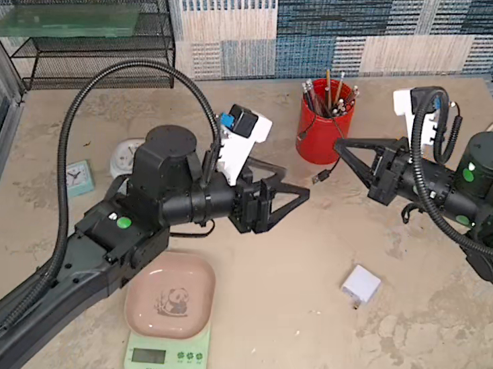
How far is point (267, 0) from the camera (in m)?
1.102
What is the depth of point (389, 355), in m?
0.838
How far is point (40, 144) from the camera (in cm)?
113.3
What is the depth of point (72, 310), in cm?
49.2
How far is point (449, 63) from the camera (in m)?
1.247
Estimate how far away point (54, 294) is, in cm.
48.1
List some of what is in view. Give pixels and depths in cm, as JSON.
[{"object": "green folder on shelf", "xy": [19, 20], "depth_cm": 101.5}, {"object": "green electronic kitchen scale", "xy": [190, 355], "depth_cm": 81.7}]
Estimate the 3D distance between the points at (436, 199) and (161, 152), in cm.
33.3
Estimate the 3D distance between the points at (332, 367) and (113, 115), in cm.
69.4
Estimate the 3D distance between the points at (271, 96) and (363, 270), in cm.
47.5
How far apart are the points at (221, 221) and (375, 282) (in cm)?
38.6
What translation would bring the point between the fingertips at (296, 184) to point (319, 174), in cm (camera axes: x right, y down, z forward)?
3.5, -1.1, 2.5
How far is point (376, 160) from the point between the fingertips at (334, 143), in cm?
6.4
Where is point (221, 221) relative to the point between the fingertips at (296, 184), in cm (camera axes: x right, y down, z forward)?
-10.0, 4.4, -4.0
